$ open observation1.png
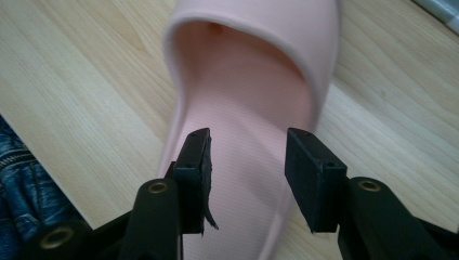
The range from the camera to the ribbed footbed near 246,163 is 14.1 centimetres.
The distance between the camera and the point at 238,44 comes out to 15.8 centimetres.
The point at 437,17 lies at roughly 17.1 centimetres from the camera.
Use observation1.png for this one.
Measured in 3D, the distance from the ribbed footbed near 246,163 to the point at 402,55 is 14.1 centimetres.
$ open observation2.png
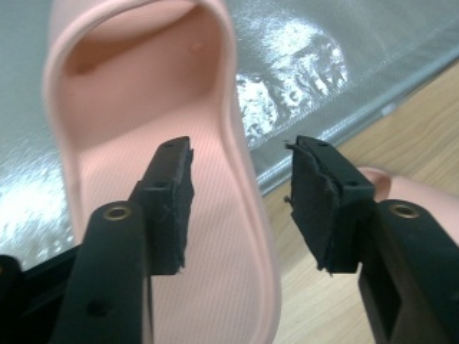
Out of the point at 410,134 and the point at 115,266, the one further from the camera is the point at 410,134.
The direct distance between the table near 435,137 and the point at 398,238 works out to 43.5 centimetres.
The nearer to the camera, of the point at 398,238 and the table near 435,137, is the point at 398,238.
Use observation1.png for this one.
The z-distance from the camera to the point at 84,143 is 18.2 centimetres.
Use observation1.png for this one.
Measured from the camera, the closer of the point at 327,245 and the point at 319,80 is the point at 319,80.
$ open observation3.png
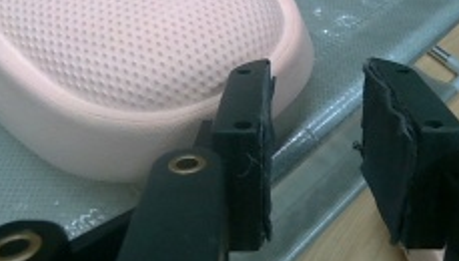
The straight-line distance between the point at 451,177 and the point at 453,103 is 33.2 centimetres.
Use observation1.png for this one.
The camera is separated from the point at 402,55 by 17.1 centimetres.
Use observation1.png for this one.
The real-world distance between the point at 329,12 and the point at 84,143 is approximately 19.2 centimetres.
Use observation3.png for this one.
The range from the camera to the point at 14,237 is 6.7 centimetres.
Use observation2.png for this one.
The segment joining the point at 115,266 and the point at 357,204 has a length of 5.9 centimetres.
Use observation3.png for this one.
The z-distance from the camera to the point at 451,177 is 7.4 centimetres.
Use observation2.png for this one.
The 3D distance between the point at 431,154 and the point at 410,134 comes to 3.6 centimetres.
